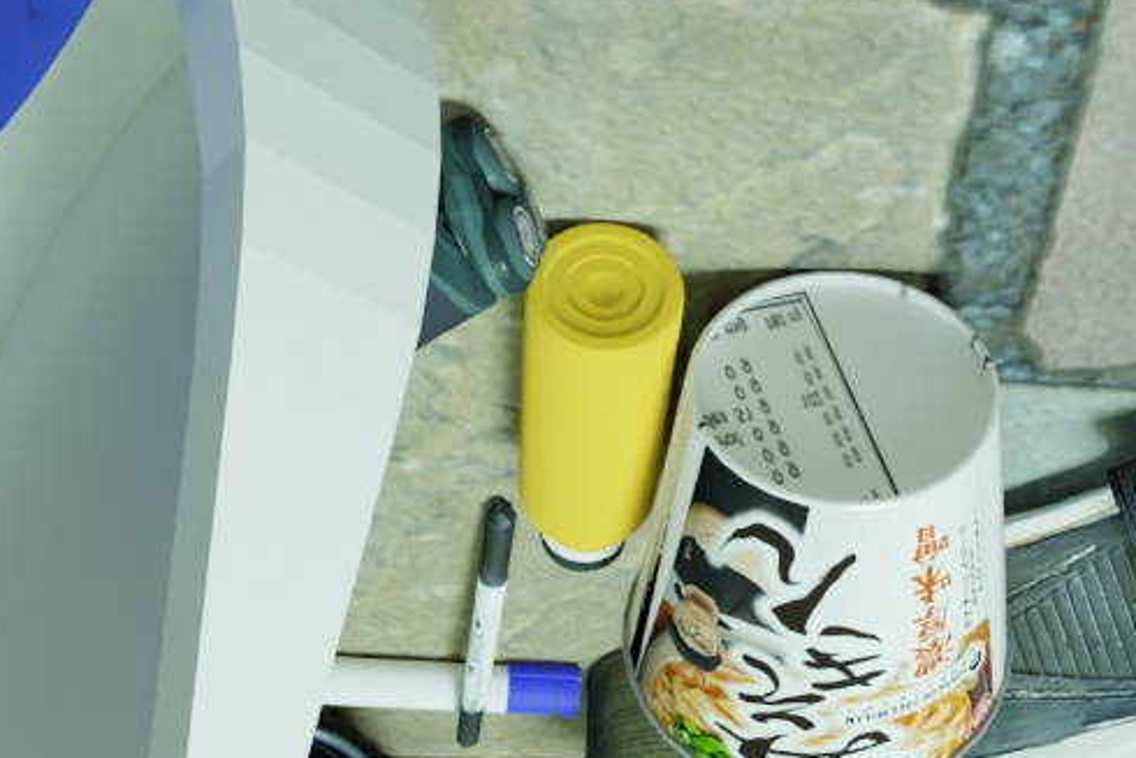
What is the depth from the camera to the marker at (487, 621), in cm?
76.9
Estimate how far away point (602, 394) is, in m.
0.61
